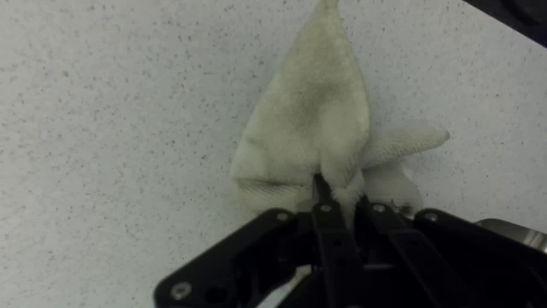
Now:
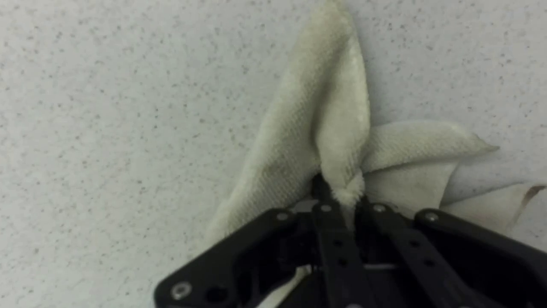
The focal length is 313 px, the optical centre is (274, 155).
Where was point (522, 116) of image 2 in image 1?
hidden
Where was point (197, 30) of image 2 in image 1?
[111, 162]
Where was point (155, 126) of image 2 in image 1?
[69, 217]
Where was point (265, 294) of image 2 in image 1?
on the gripper
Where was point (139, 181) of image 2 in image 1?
[50, 251]
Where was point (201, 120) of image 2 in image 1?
[105, 217]
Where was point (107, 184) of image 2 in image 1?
[23, 251]
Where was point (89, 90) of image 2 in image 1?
[20, 189]
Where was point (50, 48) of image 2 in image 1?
out of view
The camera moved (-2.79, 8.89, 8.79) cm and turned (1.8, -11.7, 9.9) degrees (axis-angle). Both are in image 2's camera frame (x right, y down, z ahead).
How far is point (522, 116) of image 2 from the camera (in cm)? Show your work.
In image 1: hidden, so can't triangulate
Estimated depth: about 17.1 cm
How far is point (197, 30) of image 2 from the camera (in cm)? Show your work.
In image 1: (111, 162)
Lens distortion: small
With the camera's turn undone = (111, 162) rotated by (-1.8, 11.7, -9.9) degrees = (189, 191)
Disparity in y = 191 - 30 = 161 px
Pixels from centre = 191 - 155 = 36 px
Depth = (focal length * move down - pixels from centre * move ahead) / disparity = (313 * 8.89 - 36 * 8.79) / 161 = (2782.57 - 316.44) / 161 = 2466.13 / 161 = 15.3 cm
